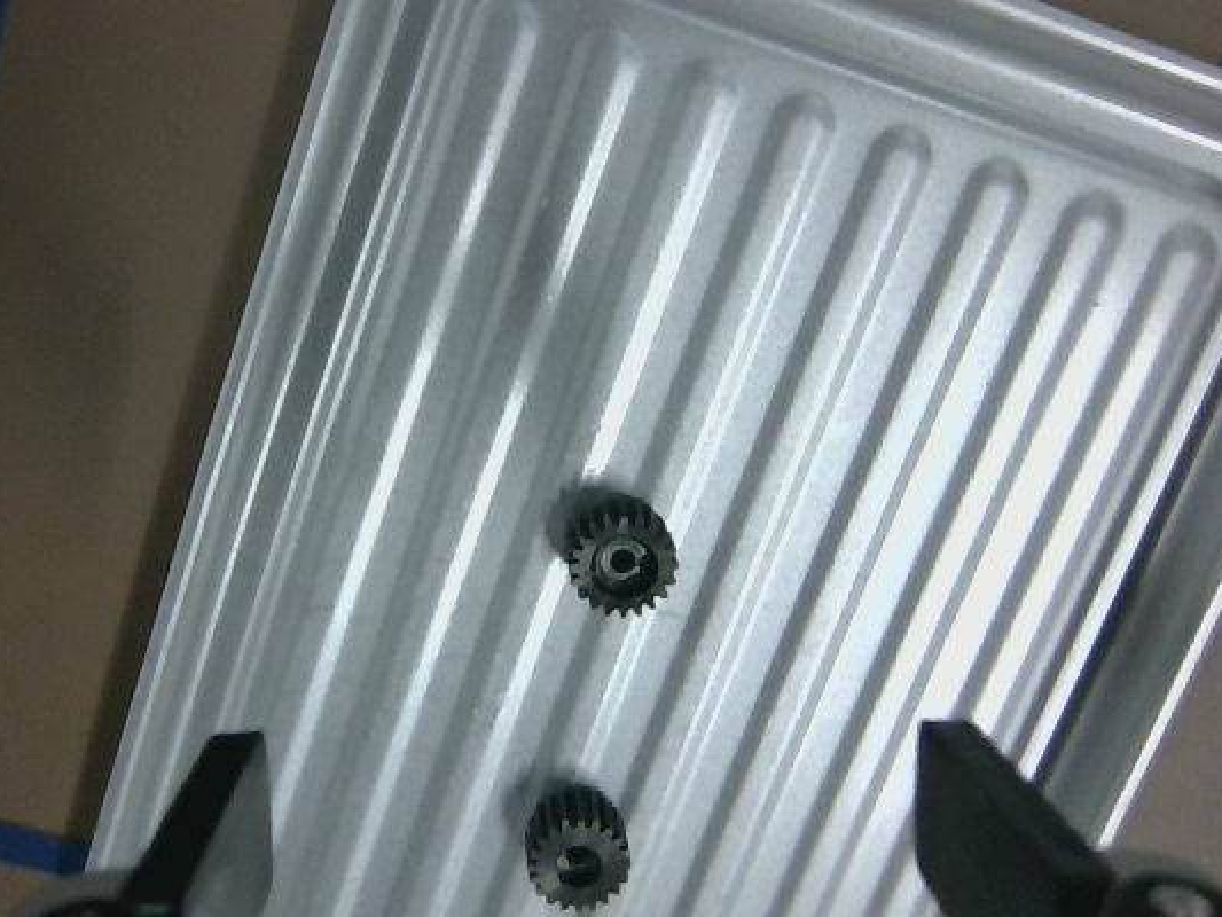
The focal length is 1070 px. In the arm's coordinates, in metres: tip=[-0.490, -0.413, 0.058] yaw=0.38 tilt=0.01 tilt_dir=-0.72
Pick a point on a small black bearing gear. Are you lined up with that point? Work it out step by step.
Small black bearing gear: pixel (576, 837)
Going straight down, the gripper lands at: (562, 607)
Error right in the image: about 0.001 m
Error up in the image: about -0.047 m
Image right, in the arm's axes = (cos(yaw), sin(yaw)) = (cos(0.38), sin(0.38)) = (0.929, 0.371)
Image up, in the arm's axes = (-sin(yaw), cos(yaw)) = (-0.371, 0.929)
Move = error right * image right + error up * image up = 0.001 * (0.929, 0.371) + (-0.047) * (-0.371, 0.929) = (0.018, -0.043) m
Target = tip + move = (-0.490, -0.413) + (0.018, -0.043) = (-0.472, -0.456) m
Distance to move = sqrt(0.018^2 + (-0.043)^2) = 0.047 m
Lined up (within 0.02 m)? 0.047 >= 0.02, so no
